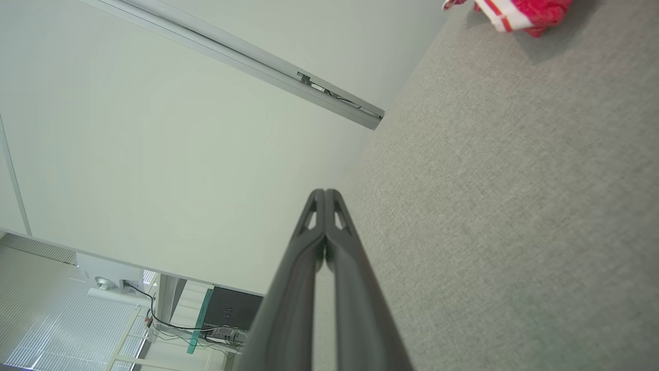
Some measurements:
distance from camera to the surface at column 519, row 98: 18 cm.
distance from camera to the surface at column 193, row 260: 107 cm.
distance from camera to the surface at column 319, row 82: 66 cm.
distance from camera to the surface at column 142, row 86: 65 cm.
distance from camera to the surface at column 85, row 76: 63 cm.
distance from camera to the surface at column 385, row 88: 67 cm.
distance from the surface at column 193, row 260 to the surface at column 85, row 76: 76 cm.
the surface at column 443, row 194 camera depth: 22 cm.
